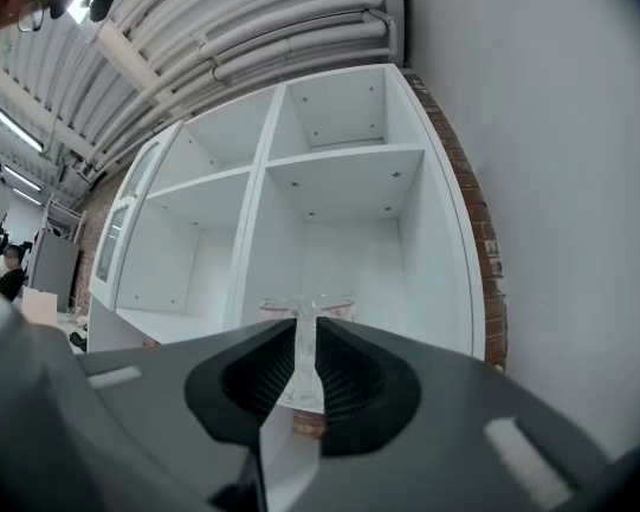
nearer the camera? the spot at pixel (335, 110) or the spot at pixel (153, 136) The spot at pixel (335, 110)
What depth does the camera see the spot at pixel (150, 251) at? 0.404m
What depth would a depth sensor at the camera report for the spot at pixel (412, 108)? 0.243m
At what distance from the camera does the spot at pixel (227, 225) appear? 0.540m
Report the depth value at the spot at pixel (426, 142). 0.222m
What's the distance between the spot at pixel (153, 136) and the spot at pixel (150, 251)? 1.544m
